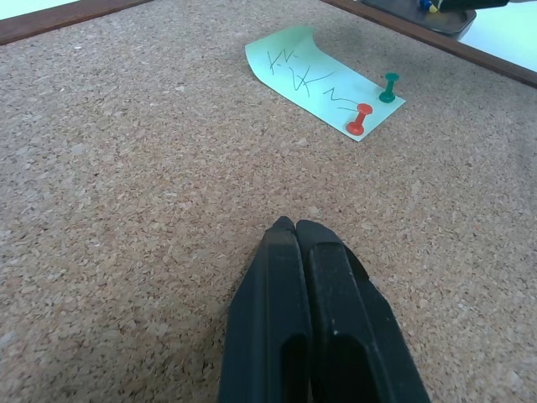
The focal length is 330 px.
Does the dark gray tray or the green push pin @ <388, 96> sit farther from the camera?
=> the dark gray tray
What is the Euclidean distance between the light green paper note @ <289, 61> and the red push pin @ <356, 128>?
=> 0.061 m
